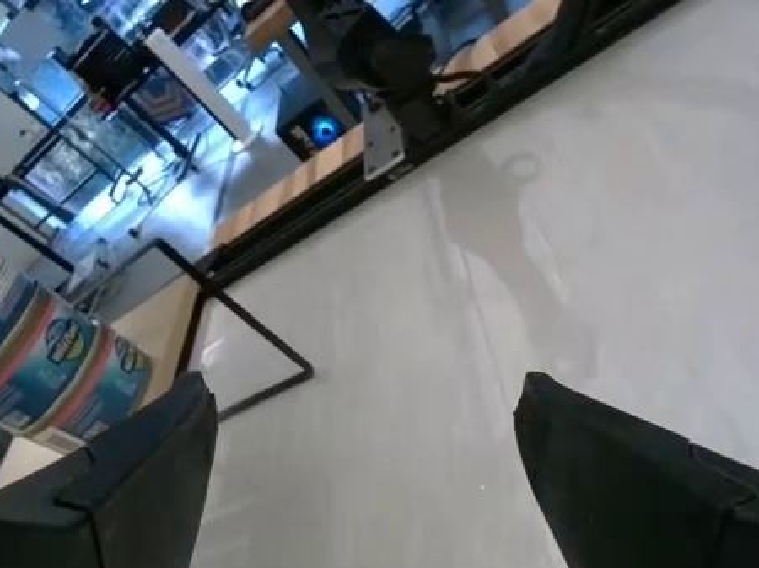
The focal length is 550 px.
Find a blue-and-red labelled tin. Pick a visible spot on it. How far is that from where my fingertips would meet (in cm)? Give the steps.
Where the fingertips would meet: at (364, 405), depth ≈ 11.0 cm
Blue-and-red labelled tin: at (29, 373), depth ≈ 29.5 cm
Ahead = object depth − fingertip depth = 29.5 − 11.0 = 18.5 cm
Right of the fingertips ≈ -16.4 cm
Down from the fingertips ≈ 1.5 cm
Straight-line distance = √(ahead² + right² + down²) = √(18.5² + (-16.4)² + 1.5²) = 24.8 cm
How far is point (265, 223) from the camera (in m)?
0.71
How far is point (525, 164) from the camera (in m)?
0.46
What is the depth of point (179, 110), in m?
4.13
